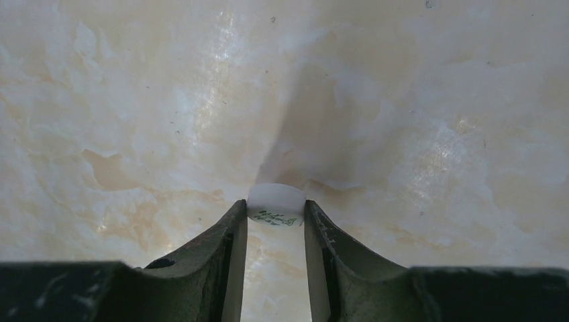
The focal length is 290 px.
> Which is closer: the spot at <537, 43>, the spot at <168, 125>?
A) the spot at <537, 43>
B) the spot at <168, 125>
A
> The spot at <366, 186> and the spot at <498, 43>: which one is nearer to the camera?
A) the spot at <366, 186>
B) the spot at <498, 43>
B
> I want to know how far the spot at <11, 136> is from the camera.
A) 20 cm
B) 11 cm
A
> From the camera's point of view, is the spot at <419, 35> more than 5 cm away?
A) Yes
B) No
A
> Need depth of the spot at <140, 43> from the camera.
A) 23 cm
B) 6 cm
C) 15 cm
D) 10 cm
C
> What's the length of the vector from the spot at <168, 125> to the spot at <537, 43>?
A) 8 cm
B) 17 cm
C) 6 cm
D) 12 cm
B
> Work out how far the spot at <11, 136> is from the spot at <419, 35>.
A) 17 cm
B) 11 cm
C) 26 cm
D) 8 cm
C
> Give the 3D distance separating the spot at <366, 186> and the spot at <498, 43>.
A) 65 cm
B) 16 cm
C) 8 cm
D) 32 cm
C
